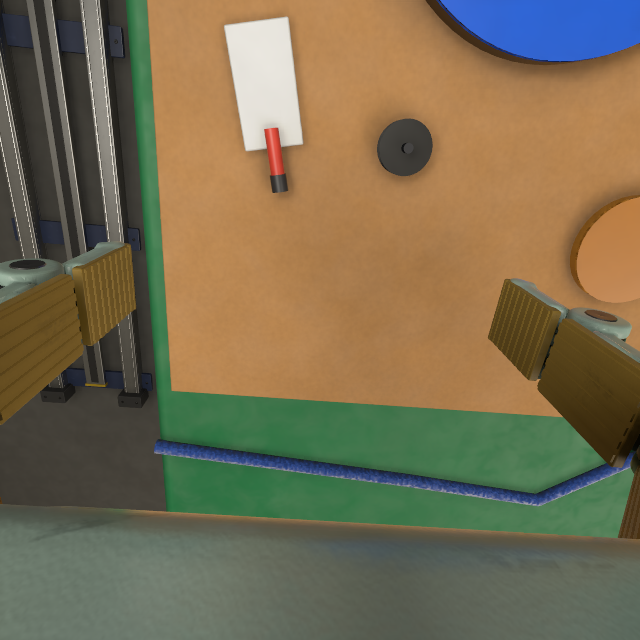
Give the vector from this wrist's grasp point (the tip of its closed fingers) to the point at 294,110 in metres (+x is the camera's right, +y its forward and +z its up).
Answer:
(-0.020, 0.135, 0.158)

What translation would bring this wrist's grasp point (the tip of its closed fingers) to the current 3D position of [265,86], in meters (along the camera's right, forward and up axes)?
(-0.043, 0.127, 0.174)

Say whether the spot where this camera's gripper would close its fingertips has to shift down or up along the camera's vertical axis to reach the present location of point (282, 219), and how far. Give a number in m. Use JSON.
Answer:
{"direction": "up", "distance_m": 0.079}

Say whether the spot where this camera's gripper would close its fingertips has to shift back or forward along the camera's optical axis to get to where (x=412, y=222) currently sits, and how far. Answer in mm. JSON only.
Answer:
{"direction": "forward", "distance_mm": 177}

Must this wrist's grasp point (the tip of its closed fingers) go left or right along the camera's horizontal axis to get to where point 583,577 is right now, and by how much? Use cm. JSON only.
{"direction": "right", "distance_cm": 1.9}

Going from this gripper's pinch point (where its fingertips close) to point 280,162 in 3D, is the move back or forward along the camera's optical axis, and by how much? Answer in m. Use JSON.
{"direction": "forward", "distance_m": 0.143}

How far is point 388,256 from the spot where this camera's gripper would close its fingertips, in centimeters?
20.6

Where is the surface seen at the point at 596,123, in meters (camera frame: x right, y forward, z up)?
(0.234, 0.346, 0.167)

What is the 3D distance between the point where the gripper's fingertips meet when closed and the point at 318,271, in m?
0.197

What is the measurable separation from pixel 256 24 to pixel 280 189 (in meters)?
0.120

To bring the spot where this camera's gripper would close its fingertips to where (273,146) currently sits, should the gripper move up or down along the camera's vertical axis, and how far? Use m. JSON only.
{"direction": "up", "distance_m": 0.130}

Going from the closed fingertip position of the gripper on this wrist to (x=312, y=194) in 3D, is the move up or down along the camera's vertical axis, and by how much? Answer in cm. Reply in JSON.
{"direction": "up", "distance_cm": 9.9}

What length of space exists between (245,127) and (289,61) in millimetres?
60

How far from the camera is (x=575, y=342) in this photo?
0.146 meters

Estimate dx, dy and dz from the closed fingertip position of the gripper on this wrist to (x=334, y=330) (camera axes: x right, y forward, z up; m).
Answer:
(0.015, 0.220, -0.024)

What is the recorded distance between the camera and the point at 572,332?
5.77 inches

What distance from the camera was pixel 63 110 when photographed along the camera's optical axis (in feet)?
3.119

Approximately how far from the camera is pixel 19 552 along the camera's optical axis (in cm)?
2.7

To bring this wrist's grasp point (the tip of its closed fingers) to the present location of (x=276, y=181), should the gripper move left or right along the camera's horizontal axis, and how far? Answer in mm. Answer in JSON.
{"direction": "left", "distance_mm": 36}

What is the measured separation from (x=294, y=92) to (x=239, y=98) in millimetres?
45
